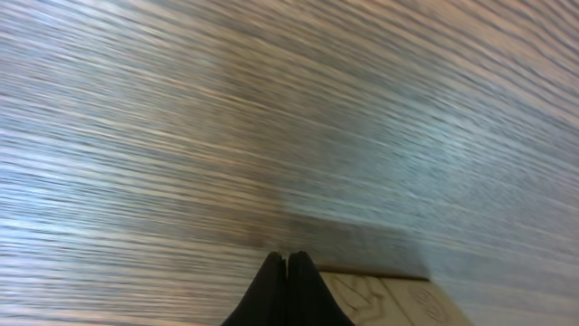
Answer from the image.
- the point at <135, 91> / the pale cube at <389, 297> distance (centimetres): 11
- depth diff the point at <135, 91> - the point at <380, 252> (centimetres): -4
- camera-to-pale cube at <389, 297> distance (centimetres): 11
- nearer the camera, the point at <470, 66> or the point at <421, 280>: point at <470, 66>
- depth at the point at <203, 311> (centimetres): 11
